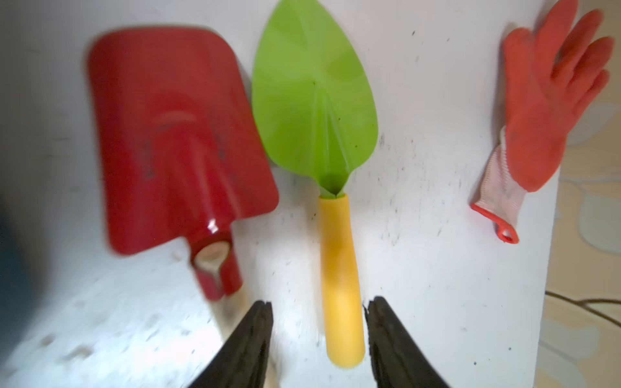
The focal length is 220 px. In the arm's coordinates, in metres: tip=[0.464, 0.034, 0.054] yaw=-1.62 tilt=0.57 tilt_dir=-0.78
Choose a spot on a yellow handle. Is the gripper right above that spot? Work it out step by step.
Yellow handle: at (339, 268)
Spot straight below the gripper: (286, 270)
Error right in the picture: about 0.024 m
Error up in the picture: about 0.007 m
Picture right, in the arm's axes = (cos(yaw), sin(yaw)) = (cos(-1.62), sin(-1.62)) = (-0.049, -0.999)
Picture up, in the arm's axes = (-sin(yaw), cos(yaw)) = (0.999, -0.049)
Move = error right * picture right + error up * picture up = 0.024 * (-0.049, -0.999) + 0.007 * (0.999, -0.049) = (0.006, -0.024) m
New position = tip + move = (0.464, 0.034) + (0.006, -0.024) = (0.470, 0.010) m
Length of the move = sqrt(0.006^2 + (-0.024)^2) = 0.025 m
Lined up (within 0.02 m)? 0.025 >= 0.02, so no
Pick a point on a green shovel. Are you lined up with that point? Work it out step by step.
Green shovel: at (313, 107)
Spot straight below the gripper: (286, 270)
Error right in the picture: about 0.009 m
Error up in the picture: about 0.093 m
Picture right, in the arm's axes = (cos(yaw), sin(yaw)) = (cos(-1.62), sin(-1.62)) = (-0.049, -0.999)
Picture up, in the arm's axes = (-sin(yaw), cos(yaw)) = (0.999, -0.049)
Move = error right * picture right + error up * picture up = 0.009 * (-0.049, -0.999) + 0.093 * (0.999, -0.049) = (0.092, -0.014) m
New position = tip + move = (0.464, 0.034) + (0.092, -0.014) = (0.556, 0.020) m
Length of the move = sqrt(0.092^2 + (-0.014)^2) = 0.093 m
Lined up (within 0.02 m)? 0.093 >= 0.02, so no
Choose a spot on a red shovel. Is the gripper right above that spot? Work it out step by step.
Red shovel: at (188, 178)
Spot straight below the gripper: (286, 270)
Error right in the picture: about -0.051 m
Error up in the picture: about 0.055 m
Picture right, in the arm's axes = (cos(yaw), sin(yaw)) = (cos(-1.62), sin(-1.62)) = (-0.049, -0.999)
Picture up, in the arm's axes = (-sin(yaw), cos(yaw)) = (0.999, -0.049)
Move = error right * picture right + error up * picture up = -0.051 * (-0.049, -0.999) + 0.055 * (0.999, -0.049) = (0.057, 0.048) m
New position = tip + move = (0.464, 0.034) + (0.057, 0.048) = (0.521, 0.082) m
Length of the move = sqrt(0.057^2 + 0.048^2) = 0.075 m
Lined up (within 0.02 m)? 0.075 >= 0.02, so no
